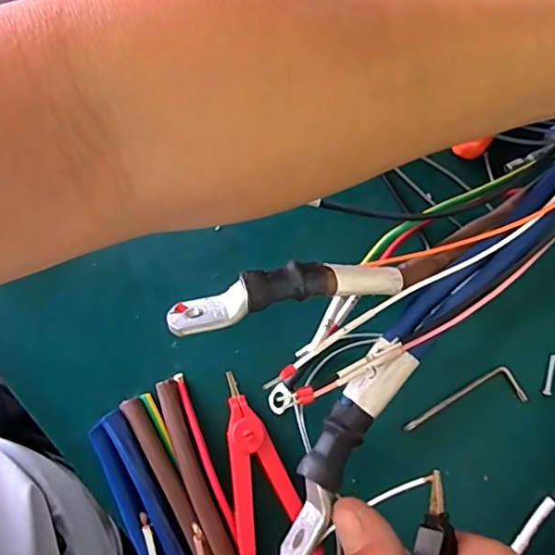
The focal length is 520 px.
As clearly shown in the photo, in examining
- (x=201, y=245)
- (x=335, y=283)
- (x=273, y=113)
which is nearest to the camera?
(x=273, y=113)

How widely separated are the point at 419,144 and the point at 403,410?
14.0 cm

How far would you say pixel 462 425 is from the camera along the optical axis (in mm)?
277

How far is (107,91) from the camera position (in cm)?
15.2

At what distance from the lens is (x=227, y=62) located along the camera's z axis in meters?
0.156

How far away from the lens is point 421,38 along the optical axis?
0.175m

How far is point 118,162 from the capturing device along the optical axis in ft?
0.534

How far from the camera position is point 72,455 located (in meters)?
0.256

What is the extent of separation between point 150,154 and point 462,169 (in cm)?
19.7

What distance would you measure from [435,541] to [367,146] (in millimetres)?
139

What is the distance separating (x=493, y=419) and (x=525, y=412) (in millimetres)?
17

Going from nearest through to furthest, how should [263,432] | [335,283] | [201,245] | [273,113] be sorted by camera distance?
[273,113] < [335,283] < [263,432] < [201,245]

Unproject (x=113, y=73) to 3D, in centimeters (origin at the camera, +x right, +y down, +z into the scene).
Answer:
(-4.8, -6.0, 15.0)

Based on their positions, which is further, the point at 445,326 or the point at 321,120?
the point at 445,326

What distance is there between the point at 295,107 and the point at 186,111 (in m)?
0.035

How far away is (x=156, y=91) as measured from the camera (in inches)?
6.10

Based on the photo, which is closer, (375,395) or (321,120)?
(321,120)

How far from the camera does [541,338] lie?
285mm

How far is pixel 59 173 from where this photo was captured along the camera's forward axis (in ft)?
0.498

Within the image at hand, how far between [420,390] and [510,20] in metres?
0.175

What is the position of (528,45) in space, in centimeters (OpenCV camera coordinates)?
(9.1, -8.4, 19.3)

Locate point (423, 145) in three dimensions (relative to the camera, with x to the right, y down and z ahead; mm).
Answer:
(57, -52, 208)

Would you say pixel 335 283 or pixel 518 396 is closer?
pixel 335 283
